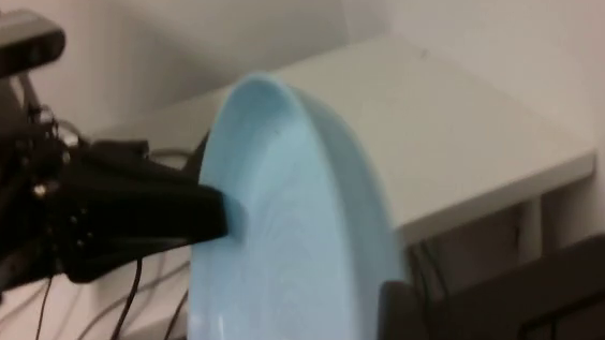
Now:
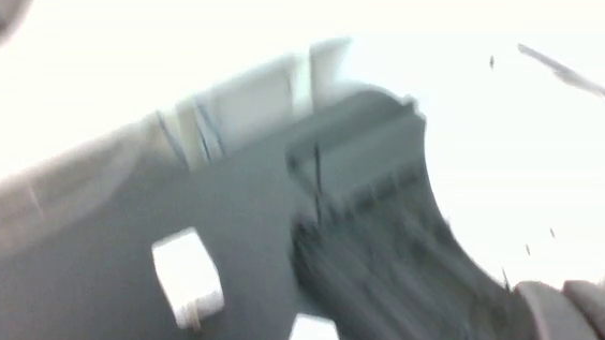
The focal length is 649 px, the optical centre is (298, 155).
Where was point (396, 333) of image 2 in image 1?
out of view
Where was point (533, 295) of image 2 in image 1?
on the gripper
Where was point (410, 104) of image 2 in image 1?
out of view
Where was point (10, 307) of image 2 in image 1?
out of view
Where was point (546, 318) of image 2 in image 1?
on the gripper
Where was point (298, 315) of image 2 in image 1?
out of view
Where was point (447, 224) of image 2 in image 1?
out of view
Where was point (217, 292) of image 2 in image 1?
out of view
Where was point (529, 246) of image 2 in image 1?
out of view
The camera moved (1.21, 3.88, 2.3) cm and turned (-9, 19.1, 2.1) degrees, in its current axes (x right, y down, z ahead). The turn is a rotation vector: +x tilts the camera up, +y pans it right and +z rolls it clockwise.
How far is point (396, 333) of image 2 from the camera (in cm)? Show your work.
In image 1: out of view, so can't triangulate
Estimated depth ≈ 56.9 cm
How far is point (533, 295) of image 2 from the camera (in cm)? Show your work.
In image 1: it moves with the camera, so can't triangulate
Estimated depth ≈ 10.8 cm
